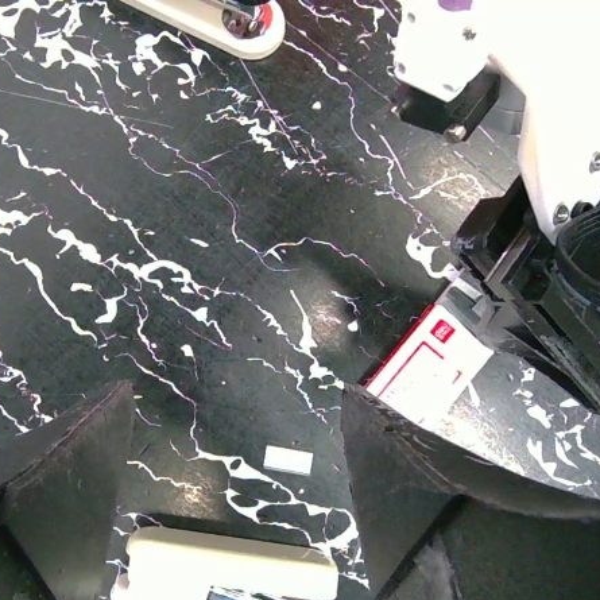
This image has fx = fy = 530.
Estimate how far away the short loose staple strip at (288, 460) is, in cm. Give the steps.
True size ≈ 2.5 cm
Edges: (265, 457), (311, 464)
Size in the image = sqrt((311 - 265)^2 + (464 - 457)^2) = 47 px
Distance = focal length * true size / size in the image = 530 * 2.5 / 47 = 28.2 cm
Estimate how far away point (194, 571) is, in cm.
24.8
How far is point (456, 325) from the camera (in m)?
0.274
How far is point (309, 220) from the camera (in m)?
0.291
